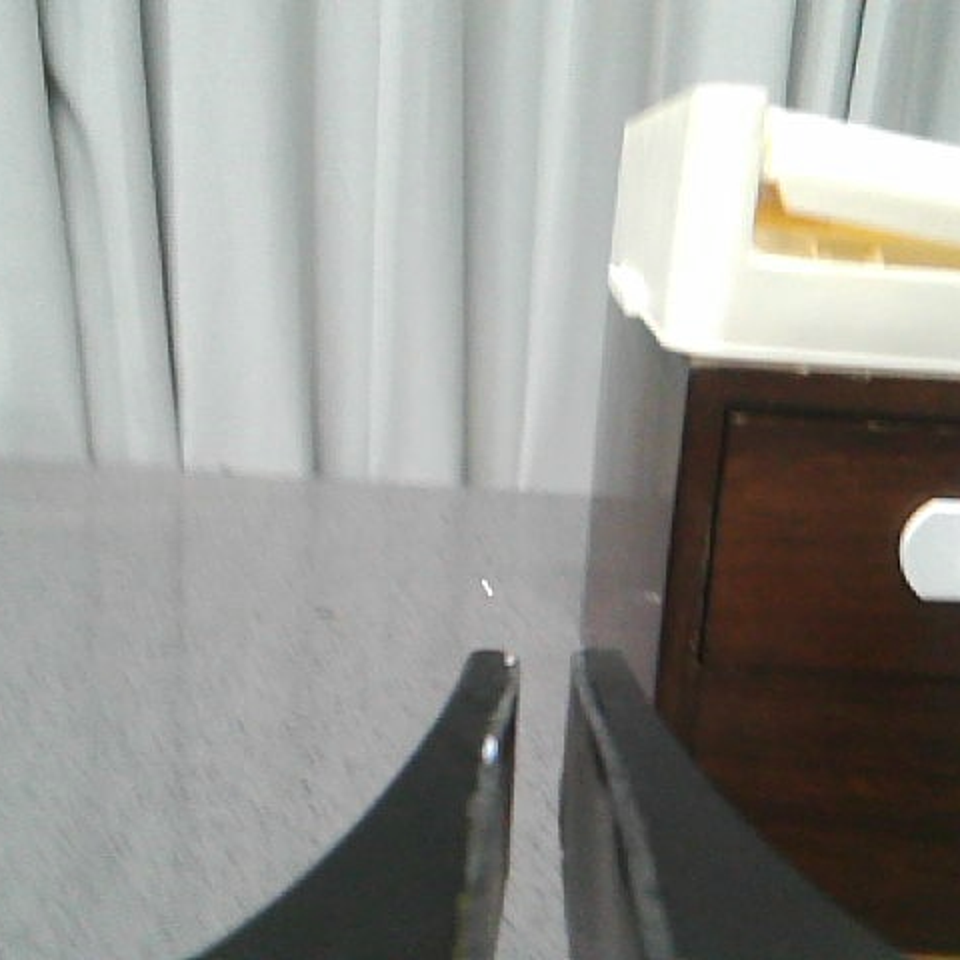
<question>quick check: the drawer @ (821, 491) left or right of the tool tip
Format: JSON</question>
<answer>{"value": "right"}</answer>
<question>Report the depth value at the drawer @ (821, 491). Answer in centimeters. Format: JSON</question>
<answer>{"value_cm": 29.1}</answer>
